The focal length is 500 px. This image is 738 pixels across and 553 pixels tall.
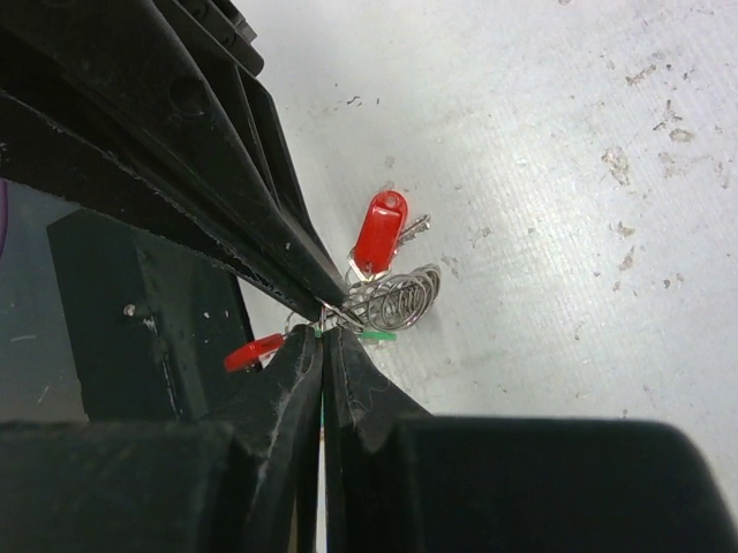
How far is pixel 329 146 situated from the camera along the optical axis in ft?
1.023

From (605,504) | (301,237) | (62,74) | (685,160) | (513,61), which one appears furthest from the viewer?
(513,61)

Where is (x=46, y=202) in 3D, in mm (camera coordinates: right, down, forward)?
(-245, -57, 361)

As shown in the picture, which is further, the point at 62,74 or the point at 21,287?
the point at 21,287

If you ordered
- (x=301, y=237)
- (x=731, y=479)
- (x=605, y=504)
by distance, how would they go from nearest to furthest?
(x=605, y=504) < (x=301, y=237) < (x=731, y=479)

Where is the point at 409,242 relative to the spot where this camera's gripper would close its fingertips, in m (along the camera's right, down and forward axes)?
(0.037, -0.038, 0.143)

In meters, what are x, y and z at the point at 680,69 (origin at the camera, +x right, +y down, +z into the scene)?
(0.161, -0.107, 0.269)

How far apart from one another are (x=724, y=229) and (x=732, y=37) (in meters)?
0.099

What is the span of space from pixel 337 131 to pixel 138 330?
186mm

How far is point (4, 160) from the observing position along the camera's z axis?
3.86 inches

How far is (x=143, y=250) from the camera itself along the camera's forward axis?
0.334 meters

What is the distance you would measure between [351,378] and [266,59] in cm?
29.2

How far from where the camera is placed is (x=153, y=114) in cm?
10.7

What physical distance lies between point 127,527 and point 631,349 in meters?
0.272

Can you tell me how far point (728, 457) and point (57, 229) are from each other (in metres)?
0.431

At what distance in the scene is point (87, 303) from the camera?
34.0cm

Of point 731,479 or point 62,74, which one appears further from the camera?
point 731,479

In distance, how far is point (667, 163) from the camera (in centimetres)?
26.5

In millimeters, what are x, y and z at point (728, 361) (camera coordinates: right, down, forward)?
(170, 40, 248)

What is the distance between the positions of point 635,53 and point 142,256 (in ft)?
1.053

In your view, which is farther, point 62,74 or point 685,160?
point 685,160

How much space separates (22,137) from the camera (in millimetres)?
96

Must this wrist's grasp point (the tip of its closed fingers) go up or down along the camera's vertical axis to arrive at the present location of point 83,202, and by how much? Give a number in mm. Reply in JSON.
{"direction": "up", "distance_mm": 36}

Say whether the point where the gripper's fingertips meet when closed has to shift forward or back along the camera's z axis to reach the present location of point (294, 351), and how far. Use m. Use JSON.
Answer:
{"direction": "back", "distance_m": 0.032}

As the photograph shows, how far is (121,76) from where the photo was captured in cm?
9.8

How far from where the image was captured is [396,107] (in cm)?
30.4

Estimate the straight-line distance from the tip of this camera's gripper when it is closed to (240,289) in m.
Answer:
0.182
